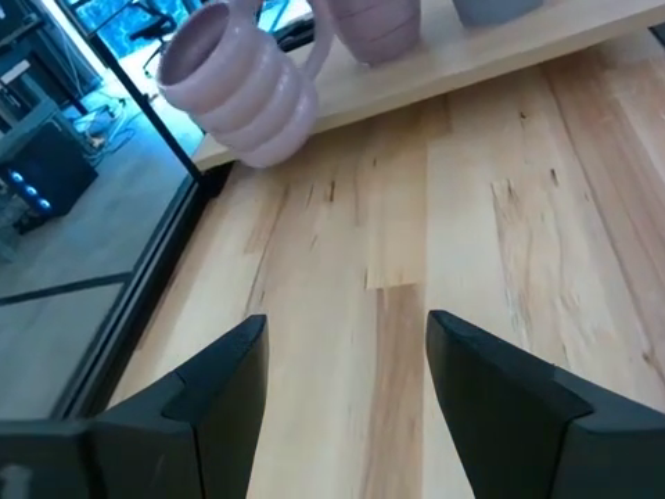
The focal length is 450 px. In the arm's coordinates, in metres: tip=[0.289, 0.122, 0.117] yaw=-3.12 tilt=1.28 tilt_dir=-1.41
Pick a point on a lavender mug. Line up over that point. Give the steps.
Lavender mug: at (230, 78)
Going straight down, the gripper lands: below the image
Gap right in the image ≈ -0.061 m
Gap up in the image ≈ 0.244 m
Image right, in the arm's axes = (cos(yaw), sin(yaw)) = (cos(-3.12), sin(-3.12)) = (-1.000, -0.022)
Image up, in the arm's axes = (-sin(yaw), cos(yaw)) = (0.022, -1.000)
Move = gap right × image right + gap up × image up = -0.061 × (-1.000, -0.022) + 0.244 × (0.022, -1.000) = (0.066, -0.243) m
New position = tip + move = (0.289, 0.122) + (0.066, -0.243) = (0.355, -0.121) m
Distance to move = √(0.066² + (-0.243)²) = 0.252 m
Already lined up (within 0.02 m)? 0.252 ≥ 0.02, so no
